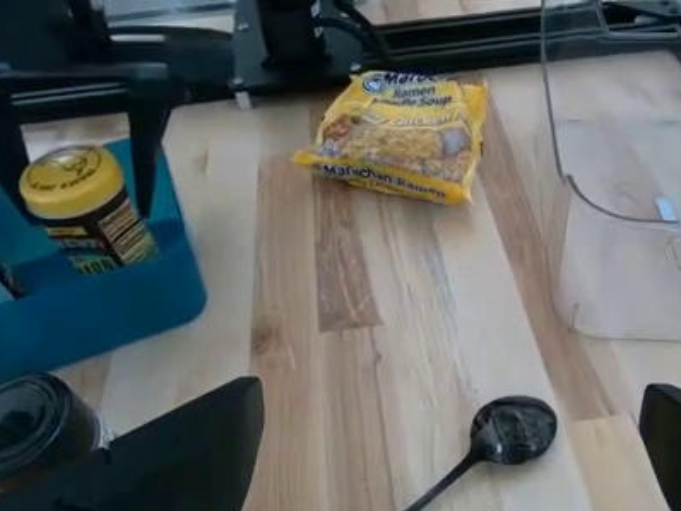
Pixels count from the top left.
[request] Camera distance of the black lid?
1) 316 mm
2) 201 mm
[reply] 2
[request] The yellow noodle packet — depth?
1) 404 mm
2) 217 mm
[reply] 1
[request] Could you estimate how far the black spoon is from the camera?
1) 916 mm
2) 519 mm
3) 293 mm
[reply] 3
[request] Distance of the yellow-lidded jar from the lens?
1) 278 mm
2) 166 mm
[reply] 1
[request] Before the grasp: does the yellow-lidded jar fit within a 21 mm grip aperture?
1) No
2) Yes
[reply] 1
